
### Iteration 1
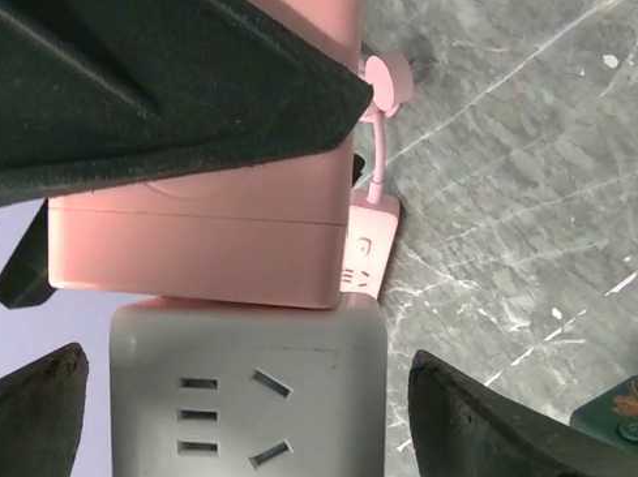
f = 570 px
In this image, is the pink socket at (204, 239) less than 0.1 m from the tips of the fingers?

Yes


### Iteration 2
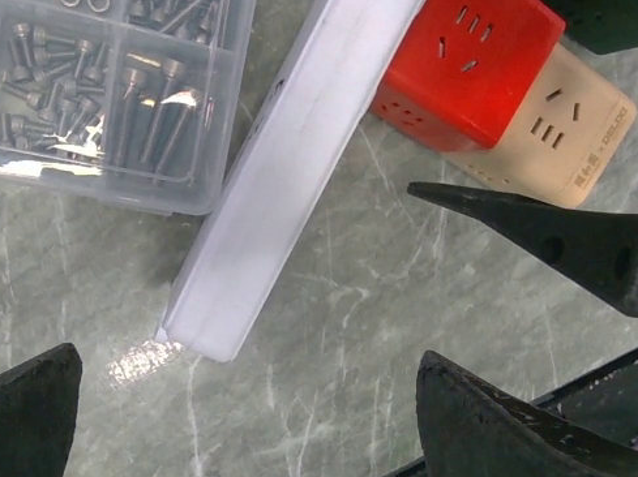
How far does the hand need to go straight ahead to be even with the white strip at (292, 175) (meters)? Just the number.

0.08


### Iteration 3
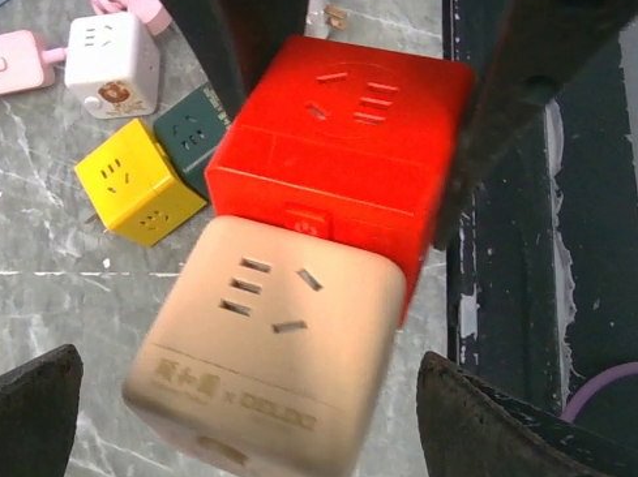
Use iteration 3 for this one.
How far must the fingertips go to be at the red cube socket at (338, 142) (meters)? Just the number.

0.06

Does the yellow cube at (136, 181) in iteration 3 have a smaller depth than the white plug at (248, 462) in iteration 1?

No

